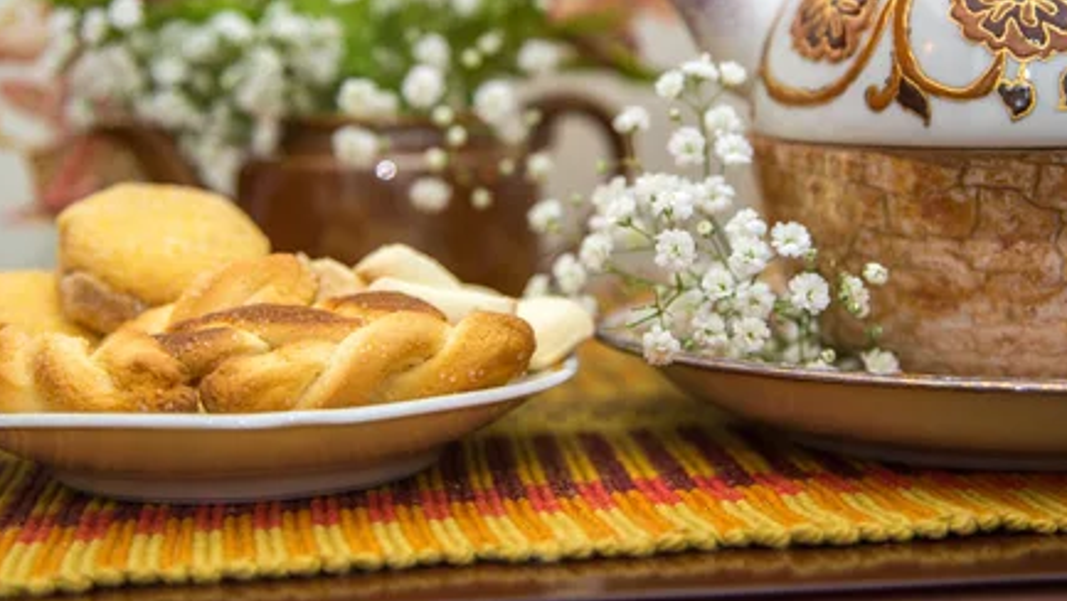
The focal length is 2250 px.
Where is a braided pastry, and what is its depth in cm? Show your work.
Pixel: (346, 355)
Opposite edges: (173, 355), (533, 346)
Span in pixels = sqrt((533 - 173)^2 + (355 - 346)^2) = 360 px
Real span: about 8.2 cm
Depth = focal length * real span / span in pixels = 2250 * 8.2 / 360 = 51.2 cm
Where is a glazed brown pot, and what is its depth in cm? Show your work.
Pixel: (380, 193)
Opposite edges: (109, 134), (622, 158)
Span in pixels = sqrt((622 - 109)^2 + (158 - 134)^2) = 514 px
Real span: about 16.3 cm
Depth = focal length * real span / span in pixels = 2250 * 16.3 / 514 = 71.4 cm
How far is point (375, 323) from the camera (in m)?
0.515
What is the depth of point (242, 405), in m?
0.505
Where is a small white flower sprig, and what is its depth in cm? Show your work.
Pixel: (708, 247)
Opposite edges: (614, 124), (895, 370)
Span in pixels = sqrt((895 - 614)^2 + (370 - 124)^2) = 373 px
Real span: about 9.4 cm
Depth = focal length * real span / span in pixels = 2250 * 9.4 / 373 = 56.7 cm
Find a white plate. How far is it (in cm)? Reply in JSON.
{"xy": [230, 442], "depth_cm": 50.4}
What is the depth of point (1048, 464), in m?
0.540
